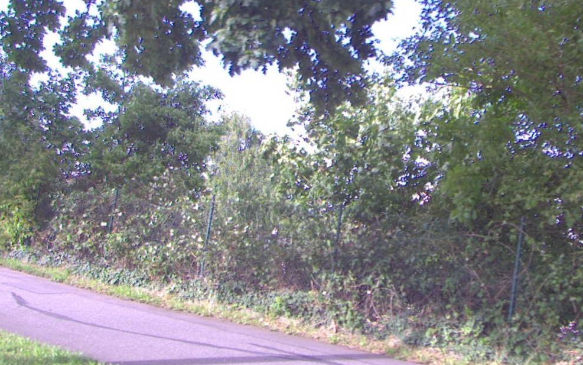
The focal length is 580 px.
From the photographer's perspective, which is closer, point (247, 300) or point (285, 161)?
point (247, 300)

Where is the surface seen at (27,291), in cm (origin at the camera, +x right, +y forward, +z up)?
(-447, 1008, -179)

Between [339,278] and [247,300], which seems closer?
[339,278]

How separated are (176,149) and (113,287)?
13.7 feet

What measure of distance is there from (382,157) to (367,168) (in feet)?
4.03

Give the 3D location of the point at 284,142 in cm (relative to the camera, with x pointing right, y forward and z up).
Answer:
(-12, 1202, 75)

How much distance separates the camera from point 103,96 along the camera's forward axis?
15645 millimetres

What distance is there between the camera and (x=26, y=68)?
8.02 meters

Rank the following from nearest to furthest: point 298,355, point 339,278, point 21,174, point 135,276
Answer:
point 298,355, point 339,278, point 135,276, point 21,174

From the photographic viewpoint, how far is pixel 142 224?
11.5 m

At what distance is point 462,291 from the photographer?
25.4ft

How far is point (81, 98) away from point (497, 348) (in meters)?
12.7

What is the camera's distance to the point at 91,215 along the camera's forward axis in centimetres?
1261

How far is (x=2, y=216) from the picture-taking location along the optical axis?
1360 centimetres

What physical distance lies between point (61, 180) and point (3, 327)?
740 cm

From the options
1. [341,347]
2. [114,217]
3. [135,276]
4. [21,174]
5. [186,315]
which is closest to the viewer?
[341,347]

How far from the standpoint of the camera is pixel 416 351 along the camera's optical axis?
24.0 ft

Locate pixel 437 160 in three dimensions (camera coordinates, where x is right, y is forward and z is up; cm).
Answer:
(260, 1036, 37)

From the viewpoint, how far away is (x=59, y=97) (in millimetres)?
15221

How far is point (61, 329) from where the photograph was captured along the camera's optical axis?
7303 millimetres

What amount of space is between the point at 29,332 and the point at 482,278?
5664 millimetres

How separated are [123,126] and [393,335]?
29.1ft
